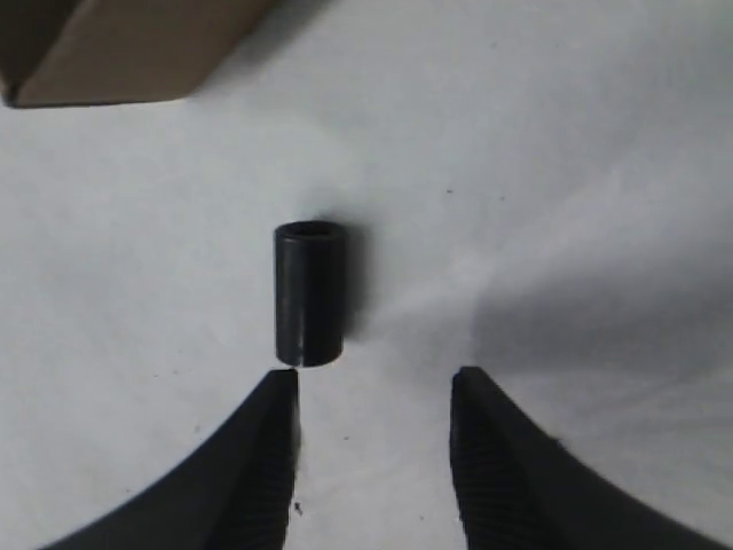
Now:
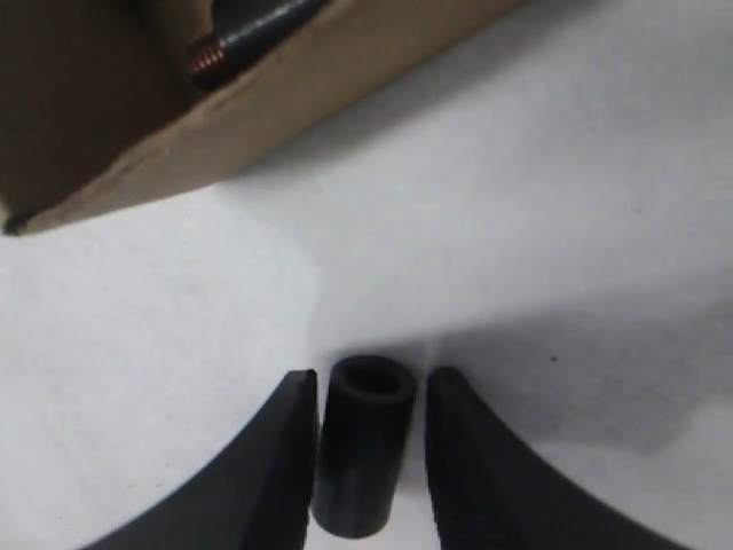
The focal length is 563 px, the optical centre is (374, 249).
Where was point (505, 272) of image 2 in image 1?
[387, 129]
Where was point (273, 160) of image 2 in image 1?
[204, 74]
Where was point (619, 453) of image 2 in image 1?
[501, 270]
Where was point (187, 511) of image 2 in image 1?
on the gripper
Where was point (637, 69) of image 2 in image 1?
out of view
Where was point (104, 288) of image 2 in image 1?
[102, 208]
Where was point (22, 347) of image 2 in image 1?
[52, 272]
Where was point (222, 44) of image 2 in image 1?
out of view
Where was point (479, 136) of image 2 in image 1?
[347, 17]
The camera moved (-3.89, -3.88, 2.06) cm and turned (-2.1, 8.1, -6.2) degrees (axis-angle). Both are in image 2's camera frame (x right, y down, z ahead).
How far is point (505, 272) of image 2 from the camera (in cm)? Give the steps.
Match in image 1: (387, 129)
Lens distortion: small
With the camera's turn undone = (387, 129) rotated by (2.1, -8.1, 6.2) degrees = (321, 104)
Disparity in x = 321 - 505 = -184 px
Pixels from centre = 321 - 374 = -53 px
Depth = (focal length * move right - pixels from centre * move ahead) / disparity = (563 * (-3.89) - (-53) * 2.06) / (-184) = (-2190.07 - (-109.18)) / (-184) = -2080.89 / (-184) = 11.3 cm
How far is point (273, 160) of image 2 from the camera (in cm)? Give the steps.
Match in image 1: (204, 74)
Lens distortion: small
With the camera's turn undone = (204, 74) rotated by (2.1, -8.1, 6.2) degrees = (133, 18)
Disparity in y = 18 - 160 = -142 px
Pixels from centre = 18 - 249 = -231 px
Depth = (focal length * move down - pixels from centre * move ahead) / disparity = (563 * (-3.88) - (-231) * 2.06) / (-142) = (-2184.44 - (-475.86)) / (-142) = -1708.58 / (-142) = 12.0 cm
